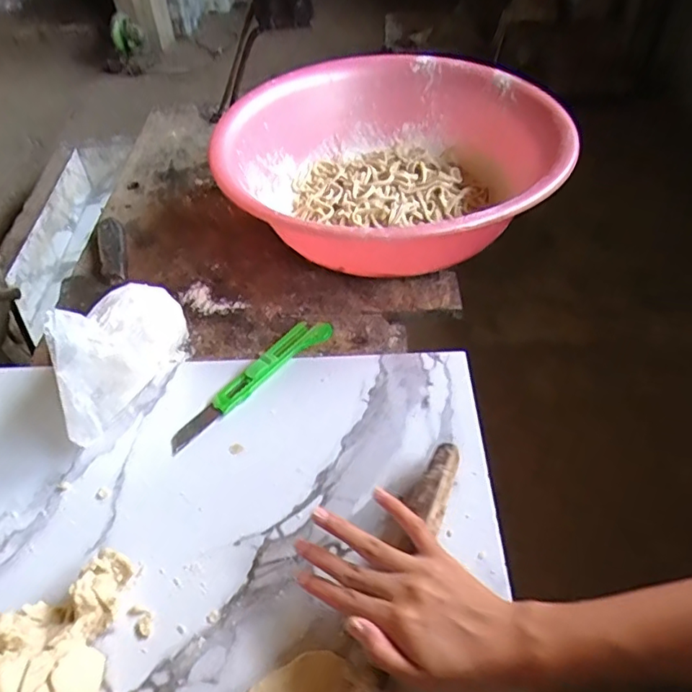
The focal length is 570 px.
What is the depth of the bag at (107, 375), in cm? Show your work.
Edges: (56, 382), (188, 334)
Real span ≈ 12.9 cm
Span in pixels = sqrt((188 - 56)^2 + (382 - 334)^2) = 140 px
Distance = focal length * real span / span in pixels = 570 * 12.9 / 140 = 52.5 cm
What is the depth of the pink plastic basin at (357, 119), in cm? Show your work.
Edges: (207, 155), (579, 155)
Real span ≈ 45.9 cm
Span in pixels = 579 - 207 = 372 px
Distance = focal length * real span / span in pixels = 570 * 45.9 / 372 = 70.3 cm
